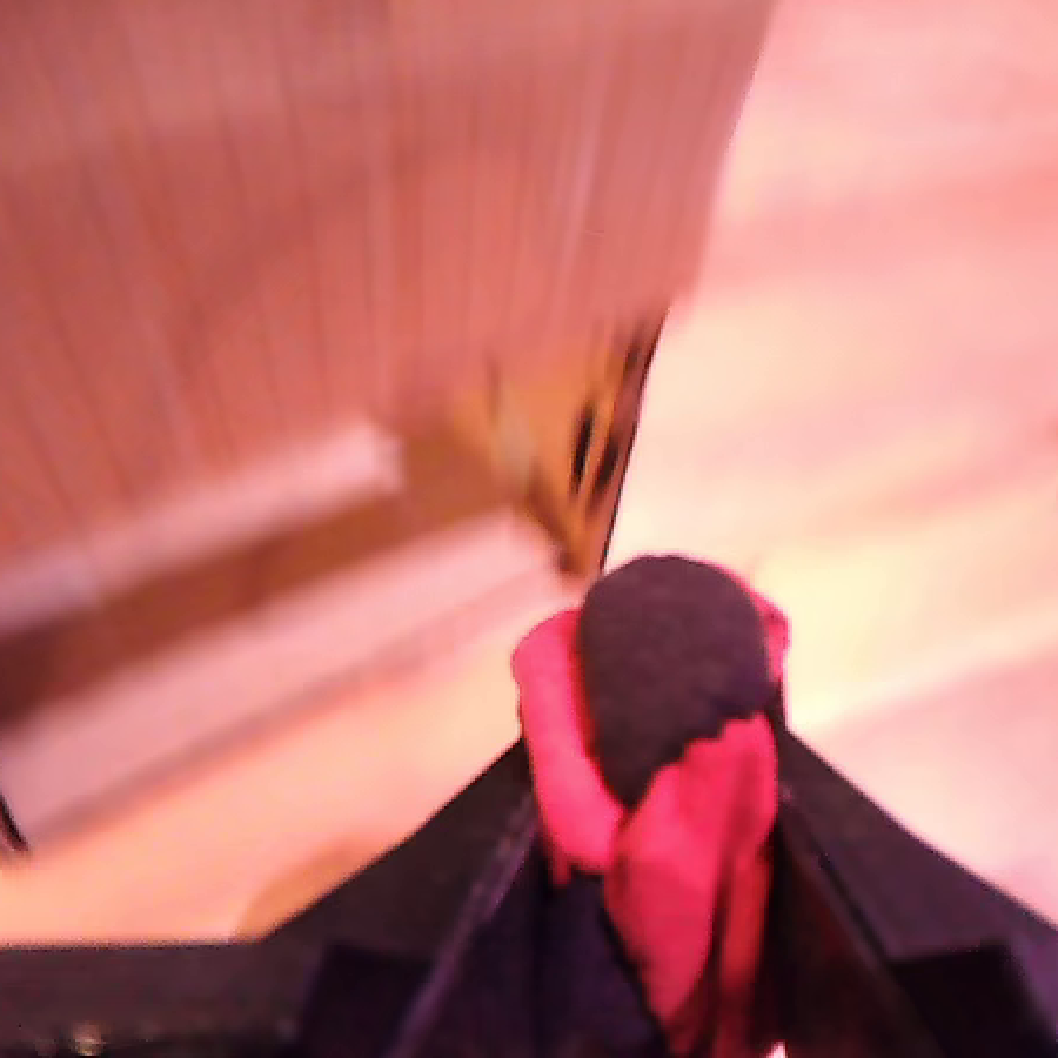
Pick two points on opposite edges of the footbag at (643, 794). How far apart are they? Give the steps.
True size ≈ 4.1 cm
Edge pixels: (636, 984), (653, 559)
Apparent size = √((653 − 636)² + (984 − 559)²) = 425 px
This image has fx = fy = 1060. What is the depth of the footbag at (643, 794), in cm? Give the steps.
Depth = focal length × true size / apparent size = 1060 × 4.1 / 425 = 10.2 cm
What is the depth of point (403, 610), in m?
0.256
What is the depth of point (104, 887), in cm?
22.4
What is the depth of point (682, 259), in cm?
18.2
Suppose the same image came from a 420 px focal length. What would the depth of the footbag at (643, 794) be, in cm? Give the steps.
Depth = focal length × true size / apparent size = 420 × 4.1 / 425 = 4.1 cm
